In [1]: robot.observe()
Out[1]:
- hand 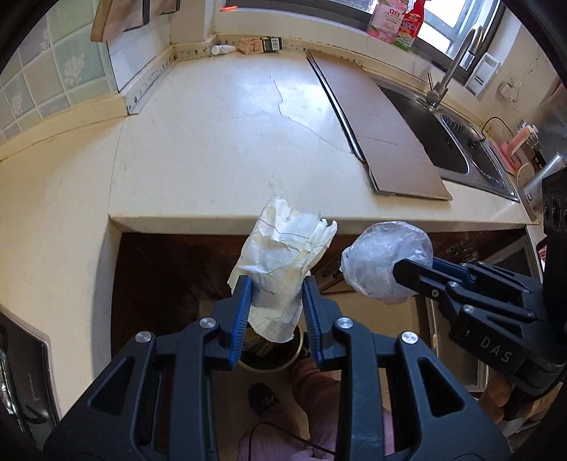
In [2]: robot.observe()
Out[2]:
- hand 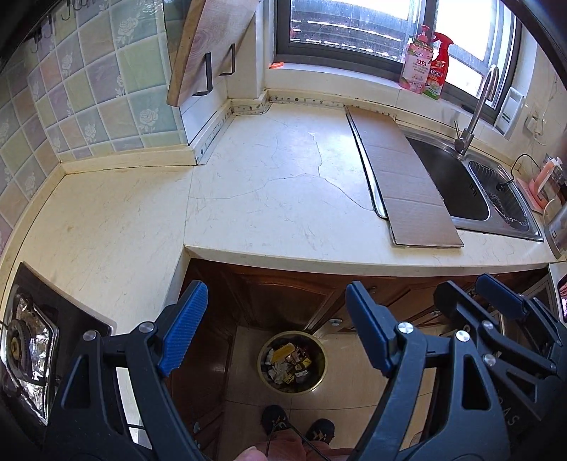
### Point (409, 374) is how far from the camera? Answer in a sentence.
The photo places point (409, 374) at a depth of 5.2 cm.

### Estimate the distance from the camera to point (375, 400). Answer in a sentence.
From the viewpoint of this photo, point (375, 400) is 70.6 cm away.

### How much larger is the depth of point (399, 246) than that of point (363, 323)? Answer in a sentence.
The camera's distance to point (399, 246) is greater than its distance to point (363, 323) by 22.5 cm.

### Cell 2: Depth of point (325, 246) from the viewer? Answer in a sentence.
Measured from the camera, point (325, 246) is 32.2 cm away.

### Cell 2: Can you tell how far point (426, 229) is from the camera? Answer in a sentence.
Along the camera's viewing axis, point (426, 229) is 33.5 cm out.

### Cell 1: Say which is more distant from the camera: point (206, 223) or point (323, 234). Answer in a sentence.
As for point (206, 223) and point (323, 234), the farther away is point (206, 223).

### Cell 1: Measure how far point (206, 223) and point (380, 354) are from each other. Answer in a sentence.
distance from point (206, 223) to point (380, 354) is roughly 20.9 cm

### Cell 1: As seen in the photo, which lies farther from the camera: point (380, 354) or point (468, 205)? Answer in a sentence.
Given point (380, 354) and point (468, 205), the farther one from the lens is point (468, 205).

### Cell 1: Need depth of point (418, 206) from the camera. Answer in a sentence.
Measured from the camera, point (418, 206) is 26.9 cm away.

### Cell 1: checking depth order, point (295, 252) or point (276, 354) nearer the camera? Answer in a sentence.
Comparing point (295, 252) and point (276, 354), the smaller distance from the camera belongs to point (295, 252).

